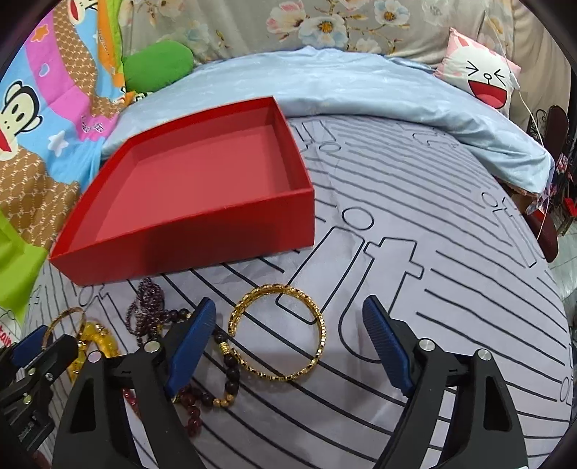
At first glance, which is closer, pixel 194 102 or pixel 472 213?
pixel 472 213

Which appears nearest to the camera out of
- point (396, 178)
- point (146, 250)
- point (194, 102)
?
point (146, 250)

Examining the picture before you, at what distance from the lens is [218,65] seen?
69.7cm

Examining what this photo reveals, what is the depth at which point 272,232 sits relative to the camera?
137 millimetres

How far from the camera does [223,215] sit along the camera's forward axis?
118 mm

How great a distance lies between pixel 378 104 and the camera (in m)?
0.284

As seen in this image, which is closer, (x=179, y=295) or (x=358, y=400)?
(x=358, y=400)

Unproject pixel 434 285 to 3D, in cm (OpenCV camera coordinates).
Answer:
(10.0, 2.9, 12.9)

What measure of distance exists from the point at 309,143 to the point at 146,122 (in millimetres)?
316

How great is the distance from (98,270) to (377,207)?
0.243 metres

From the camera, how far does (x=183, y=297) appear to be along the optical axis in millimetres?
142

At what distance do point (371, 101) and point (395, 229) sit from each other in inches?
9.84

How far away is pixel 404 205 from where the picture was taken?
0.582 ft

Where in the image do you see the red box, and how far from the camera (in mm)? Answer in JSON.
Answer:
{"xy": [202, 245], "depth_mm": 135}

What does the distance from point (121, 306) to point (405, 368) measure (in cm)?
19.3

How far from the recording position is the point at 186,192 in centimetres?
21.5

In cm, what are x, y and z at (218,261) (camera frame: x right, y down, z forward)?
(-5.0, 1.3, 15.1)

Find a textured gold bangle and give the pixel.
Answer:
[317, 346]

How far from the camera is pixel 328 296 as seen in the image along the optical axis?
0.135 metres
